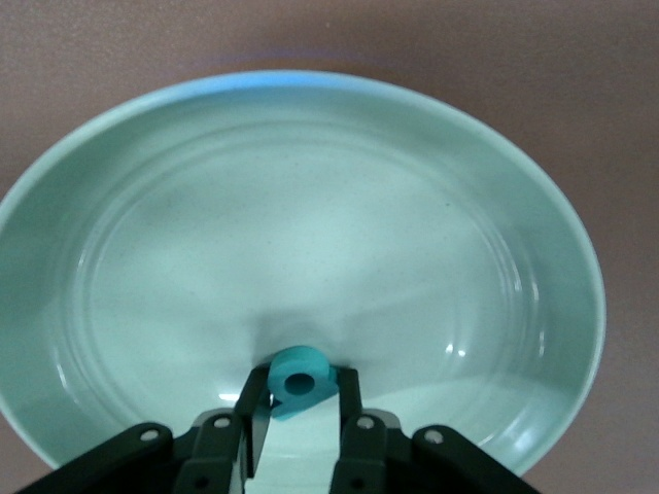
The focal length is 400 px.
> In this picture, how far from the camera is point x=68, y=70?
106 millimeters.
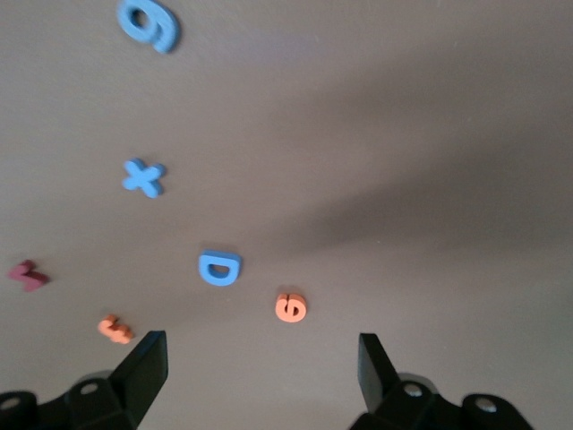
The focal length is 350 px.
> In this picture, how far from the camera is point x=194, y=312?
308 millimeters.
